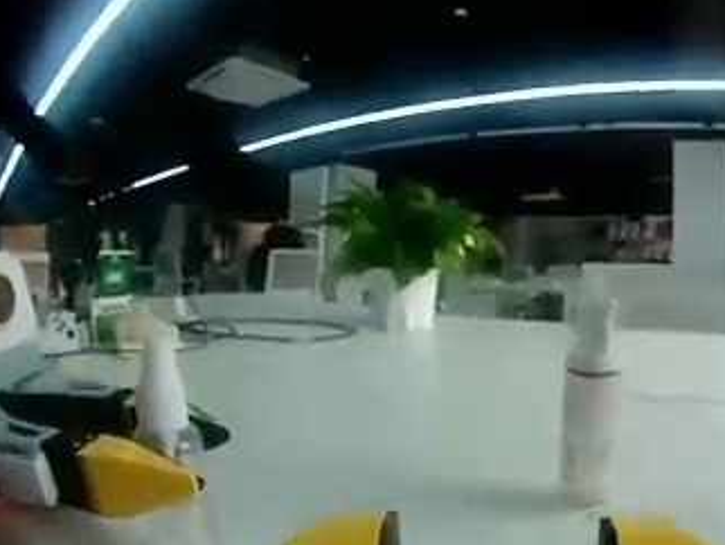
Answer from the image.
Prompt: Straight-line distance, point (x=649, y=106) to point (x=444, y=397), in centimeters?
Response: 463.9 cm.

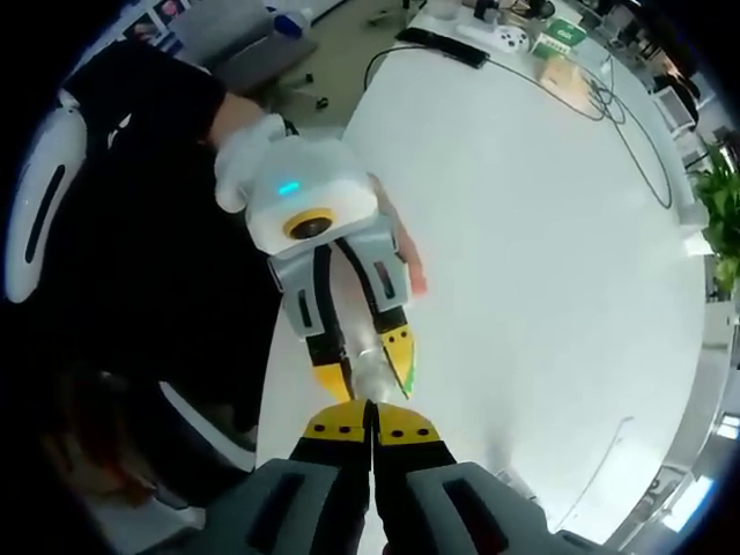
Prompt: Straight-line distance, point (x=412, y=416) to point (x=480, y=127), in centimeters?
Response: 32.6 cm.

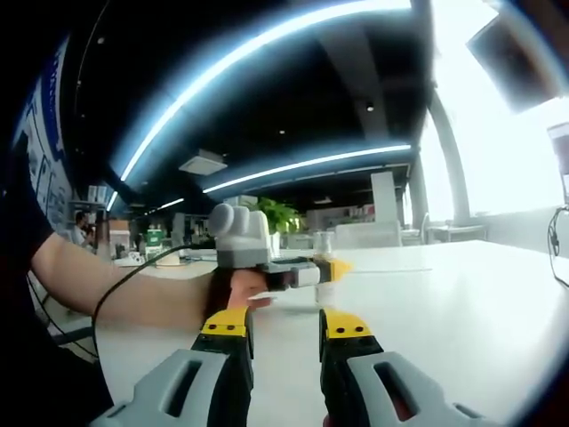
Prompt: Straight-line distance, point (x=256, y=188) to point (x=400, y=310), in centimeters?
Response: 508.3 cm.

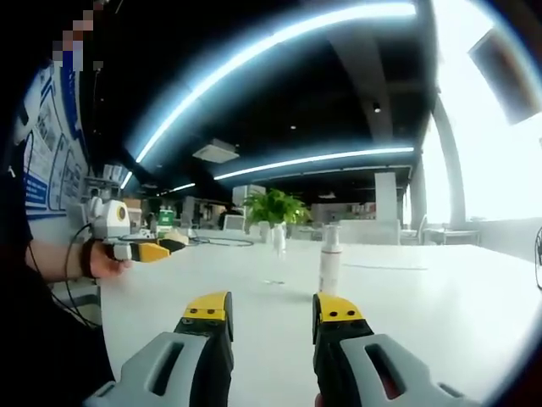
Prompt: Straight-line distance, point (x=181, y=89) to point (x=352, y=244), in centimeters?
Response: 293.1 cm.

